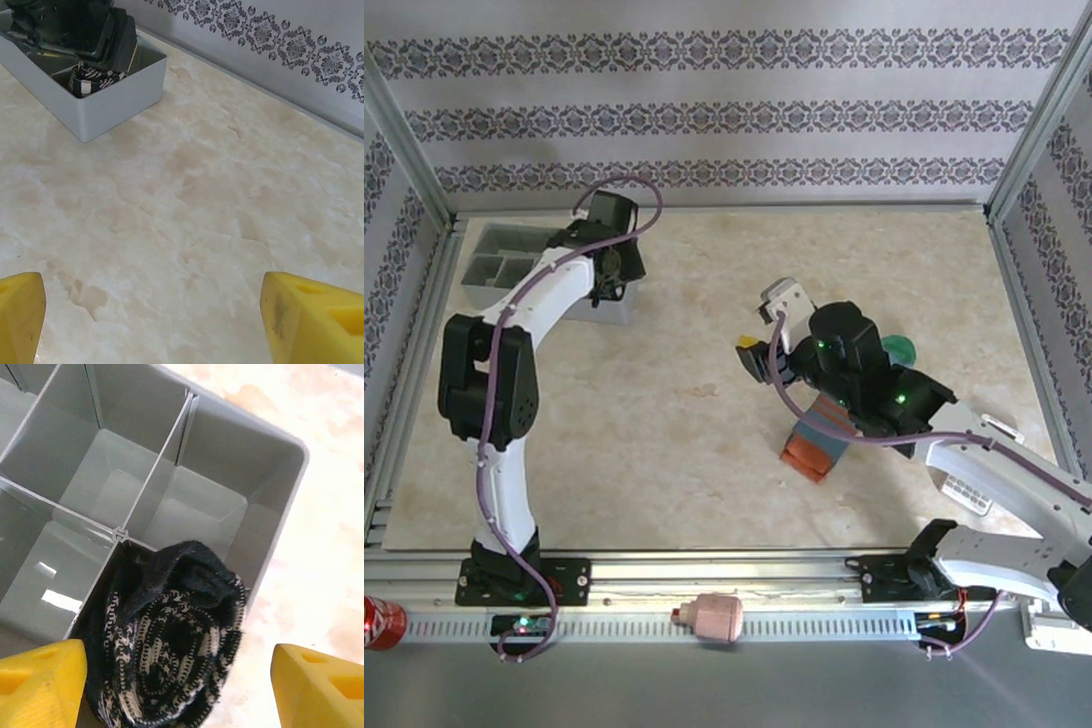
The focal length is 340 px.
Question: Determine whether the black sock near (91, 80) is positioned to the right of the gripper in the frame. (Y/N)
Answer: N

Question: Which way to the tray near (113, 111) from the tool tip, left or right?
Answer: left

Question: How much more forward travel do the fingers need to be level with the black sock near (91, 80)? (Unit: cm)
Answer: 34 centimeters

Question: What is the depth gap between the gripper fingertips and the tray near (113, 111), along the approach direction only? (Unit: cm)
Answer: 37 centimeters

